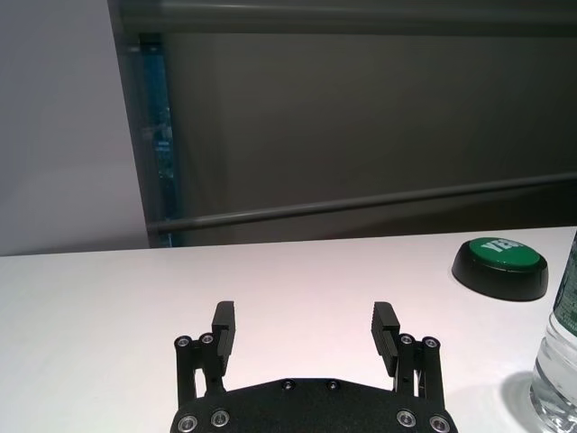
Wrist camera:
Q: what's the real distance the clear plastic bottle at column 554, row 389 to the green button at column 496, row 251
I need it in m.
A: Approximately 0.174 metres.
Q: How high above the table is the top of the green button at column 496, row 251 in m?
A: Its top is 0.039 metres up.
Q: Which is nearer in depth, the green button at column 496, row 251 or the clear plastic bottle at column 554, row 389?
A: Should be the clear plastic bottle.
